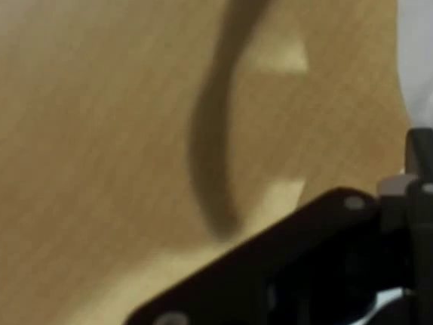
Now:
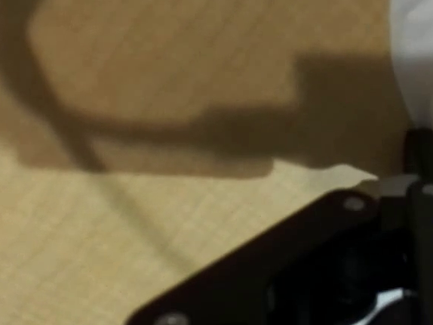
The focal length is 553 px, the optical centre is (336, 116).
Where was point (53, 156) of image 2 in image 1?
hidden
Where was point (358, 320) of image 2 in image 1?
on the gripper
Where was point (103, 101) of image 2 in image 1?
hidden
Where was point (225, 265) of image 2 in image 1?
on the gripper
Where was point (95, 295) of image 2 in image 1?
out of view
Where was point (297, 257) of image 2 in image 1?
on the gripper
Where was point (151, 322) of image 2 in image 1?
on the gripper
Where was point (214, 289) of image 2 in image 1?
on the gripper
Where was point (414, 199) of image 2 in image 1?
on the gripper
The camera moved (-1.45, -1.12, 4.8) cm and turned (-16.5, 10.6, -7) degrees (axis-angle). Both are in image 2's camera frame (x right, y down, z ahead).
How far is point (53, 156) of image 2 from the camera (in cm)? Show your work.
Same point in image 1: hidden, so can't triangulate
Depth: about 14.2 cm
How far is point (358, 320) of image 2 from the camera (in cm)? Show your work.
Same point in image 1: it moves with the camera, so can't triangulate
Depth: about 12.3 cm
